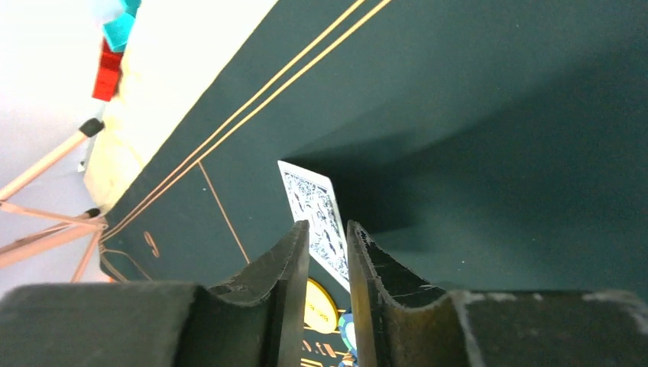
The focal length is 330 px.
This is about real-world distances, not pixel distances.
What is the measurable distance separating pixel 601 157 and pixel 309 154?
138 millimetres

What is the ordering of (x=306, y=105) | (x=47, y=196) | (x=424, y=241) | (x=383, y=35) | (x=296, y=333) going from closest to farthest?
1. (x=296, y=333)
2. (x=383, y=35)
3. (x=424, y=241)
4. (x=306, y=105)
5. (x=47, y=196)

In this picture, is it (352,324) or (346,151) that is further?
(352,324)

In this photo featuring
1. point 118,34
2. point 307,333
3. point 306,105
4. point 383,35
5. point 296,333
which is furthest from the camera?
point 118,34

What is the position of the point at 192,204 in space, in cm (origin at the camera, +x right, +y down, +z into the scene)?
(-14.5, 1.7, 34.8)

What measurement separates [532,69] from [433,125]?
1.62 inches

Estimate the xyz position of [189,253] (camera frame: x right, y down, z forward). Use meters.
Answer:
(-0.174, 0.081, 0.410)

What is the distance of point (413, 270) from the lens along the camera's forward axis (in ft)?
0.58

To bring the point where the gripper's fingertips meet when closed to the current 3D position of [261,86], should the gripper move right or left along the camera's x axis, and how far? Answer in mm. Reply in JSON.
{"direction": "left", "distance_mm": 41}

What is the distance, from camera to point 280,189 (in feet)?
0.76

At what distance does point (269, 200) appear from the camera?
0.25 metres

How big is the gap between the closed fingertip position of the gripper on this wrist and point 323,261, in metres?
0.07

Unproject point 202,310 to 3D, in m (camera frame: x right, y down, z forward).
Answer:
(-0.016, 0.015, 0.041)

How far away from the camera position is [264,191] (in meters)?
0.25

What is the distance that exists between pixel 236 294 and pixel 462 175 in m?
0.11

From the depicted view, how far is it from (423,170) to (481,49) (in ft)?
0.18

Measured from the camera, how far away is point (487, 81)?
0.396 ft

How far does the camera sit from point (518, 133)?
0.12 metres

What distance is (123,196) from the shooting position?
0.52 metres

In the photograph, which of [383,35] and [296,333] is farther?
[383,35]

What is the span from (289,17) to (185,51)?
0.12 m

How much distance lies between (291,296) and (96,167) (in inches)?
24.80

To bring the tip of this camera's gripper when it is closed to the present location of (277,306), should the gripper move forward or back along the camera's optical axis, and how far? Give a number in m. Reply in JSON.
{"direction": "back", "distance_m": 0.073}

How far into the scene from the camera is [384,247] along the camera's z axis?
0.18 m

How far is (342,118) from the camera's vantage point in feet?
0.57

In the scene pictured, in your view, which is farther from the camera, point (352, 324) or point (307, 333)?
point (307, 333)

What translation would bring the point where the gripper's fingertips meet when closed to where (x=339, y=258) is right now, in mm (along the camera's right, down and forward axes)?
(8, 15, 48)
